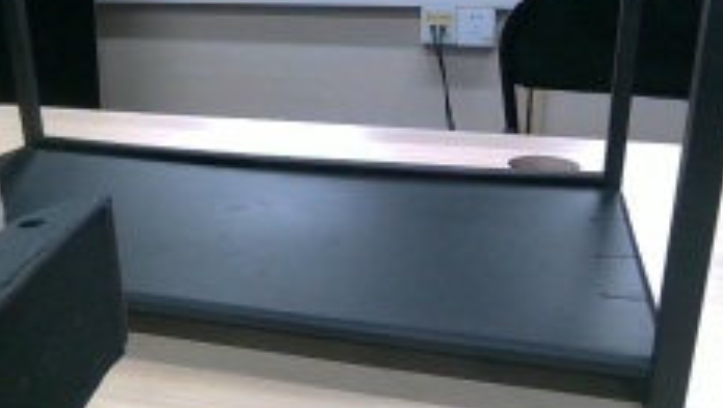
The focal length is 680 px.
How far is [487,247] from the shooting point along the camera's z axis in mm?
303

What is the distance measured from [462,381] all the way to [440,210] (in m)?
0.13

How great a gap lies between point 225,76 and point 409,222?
1524 millimetres

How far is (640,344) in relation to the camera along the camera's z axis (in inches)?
8.76

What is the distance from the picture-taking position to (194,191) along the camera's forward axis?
37.5 cm

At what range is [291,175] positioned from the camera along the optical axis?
0.40 metres

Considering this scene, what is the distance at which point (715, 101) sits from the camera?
0.17 meters

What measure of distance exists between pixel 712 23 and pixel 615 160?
0.20 meters

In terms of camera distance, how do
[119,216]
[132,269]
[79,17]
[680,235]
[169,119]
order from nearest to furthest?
[680,235] < [132,269] < [119,216] < [169,119] < [79,17]

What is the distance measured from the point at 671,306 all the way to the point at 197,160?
1.016 feet

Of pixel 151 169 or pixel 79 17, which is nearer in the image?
pixel 151 169

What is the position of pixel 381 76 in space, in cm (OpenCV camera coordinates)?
(5.0, -31.8, 167.4)

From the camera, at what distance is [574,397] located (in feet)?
0.71

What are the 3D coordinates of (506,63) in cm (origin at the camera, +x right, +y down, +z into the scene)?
(21.8, -21.1, 100.9)

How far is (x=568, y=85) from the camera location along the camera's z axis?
988mm

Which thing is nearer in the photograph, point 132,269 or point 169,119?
point 132,269

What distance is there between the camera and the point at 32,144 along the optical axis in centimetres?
45.1

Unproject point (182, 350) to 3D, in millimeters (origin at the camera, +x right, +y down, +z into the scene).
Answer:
(-64, 52, 245)

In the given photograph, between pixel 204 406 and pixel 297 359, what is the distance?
0.04 metres

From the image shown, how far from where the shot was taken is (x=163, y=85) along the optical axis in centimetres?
181.8

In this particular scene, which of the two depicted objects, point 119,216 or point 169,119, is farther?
point 169,119

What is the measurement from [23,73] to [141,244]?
204 mm

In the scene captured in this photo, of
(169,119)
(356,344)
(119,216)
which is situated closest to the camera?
(356,344)
